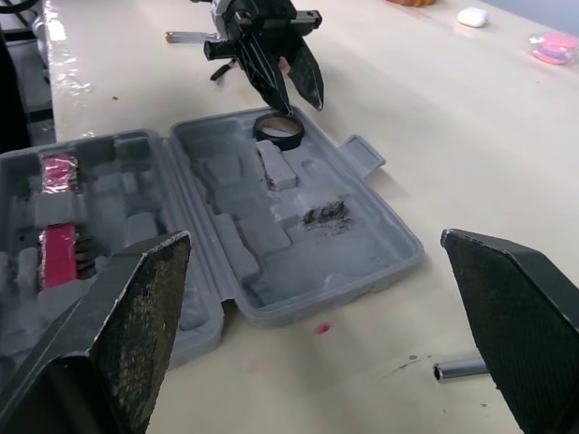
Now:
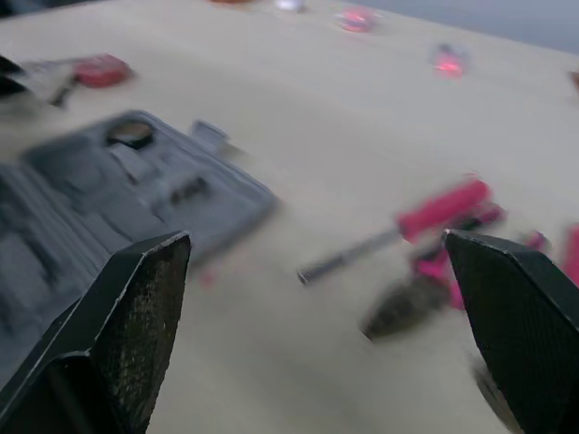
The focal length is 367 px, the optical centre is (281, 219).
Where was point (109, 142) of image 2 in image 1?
[256, 133]
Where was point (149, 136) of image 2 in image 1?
[298, 138]
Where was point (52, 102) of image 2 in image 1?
[213, 77]
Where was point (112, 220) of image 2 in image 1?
[240, 225]
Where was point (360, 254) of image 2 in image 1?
hidden
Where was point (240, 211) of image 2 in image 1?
[379, 258]
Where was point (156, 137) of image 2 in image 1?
[305, 141]
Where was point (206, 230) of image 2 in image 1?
[336, 269]
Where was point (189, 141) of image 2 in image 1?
[338, 155]
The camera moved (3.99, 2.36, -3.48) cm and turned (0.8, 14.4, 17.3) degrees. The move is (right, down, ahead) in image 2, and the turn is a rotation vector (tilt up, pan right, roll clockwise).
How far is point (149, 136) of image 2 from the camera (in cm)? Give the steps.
In image 1: (298, 138)
Lens distortion: small
Without the rotation = (298, 138) rotated by (-0.8, -14.4, -17.3) degrees = (181, 154)
Disparity in x = 181 − 149 = 32 px
Pixels from centre = 181 − 281 = -100 px
Depth = (focal length × move right − pixels from centre × move ahead) / disparity = (367 × 3.99 − (-100) × (-3.48)) / 32 = (1464.33 − 348) / 32 = 1116.33 / 32 = 34.9 cm
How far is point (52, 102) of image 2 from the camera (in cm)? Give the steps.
In image 1: (213, 77)
Lens distortion: small
Without the rotation = (213, 77) rotated by (-0.8, -14.4, -17.3) degrees = (69, 113)
Disparity in x = 69 − 52 = 17 px
Pixels from centre = 69 − 281 = -212 px
Depth = (focal length × move right − pixels from centre × move ahead) / disparity = (367 × 3.99 − (-212) × (-3.48)) / 17 = (1464.33 − 737.76) / 17 = 726.57 / 17 = 42.7 cm
